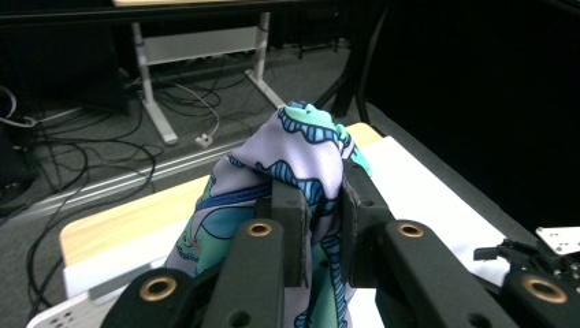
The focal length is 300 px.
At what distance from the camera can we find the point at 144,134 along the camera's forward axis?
5.284 ft

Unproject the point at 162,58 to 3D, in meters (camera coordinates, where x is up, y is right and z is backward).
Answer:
(0.596, -0.719, -1.658)

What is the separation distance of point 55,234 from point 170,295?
1.480 m

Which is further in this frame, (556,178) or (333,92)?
(333,92)

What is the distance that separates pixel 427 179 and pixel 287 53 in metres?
2.052

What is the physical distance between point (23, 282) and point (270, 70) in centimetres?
187.5

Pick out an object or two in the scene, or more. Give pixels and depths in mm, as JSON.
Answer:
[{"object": "cloth", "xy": [301, 157], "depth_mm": 91}]

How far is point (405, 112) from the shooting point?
1642 mm

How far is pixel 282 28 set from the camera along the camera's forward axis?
247.2cm

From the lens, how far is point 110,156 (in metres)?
1.473

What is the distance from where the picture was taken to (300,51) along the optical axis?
2.542 metres

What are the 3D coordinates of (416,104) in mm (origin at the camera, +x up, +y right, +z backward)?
(317, 669, -1569)

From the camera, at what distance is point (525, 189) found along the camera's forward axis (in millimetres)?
1283

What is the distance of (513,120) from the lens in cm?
122.3

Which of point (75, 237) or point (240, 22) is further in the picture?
point (240, 22)

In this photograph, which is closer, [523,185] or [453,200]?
[453,200]

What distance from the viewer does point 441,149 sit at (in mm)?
1547

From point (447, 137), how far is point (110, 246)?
1.501 m
